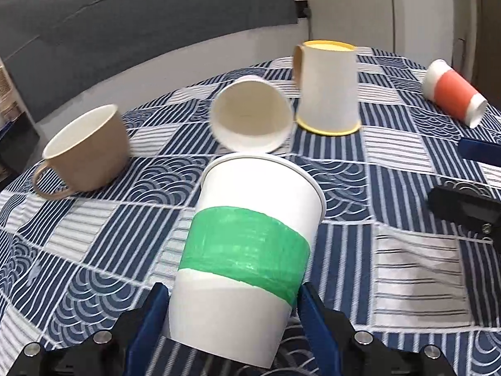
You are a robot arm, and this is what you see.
Input: Tell me how far into the scene the white paper cup at (260, 208) sits, measured from the camera.
Output: About 109mm.
Input: How wide is the white paper cup at (260, 208) where the fingers would close on it?
Output: About 56mm.
Input: How far away does the beige mug at (90, 150) sit from the point where this was shot?
Output: About 218mm.
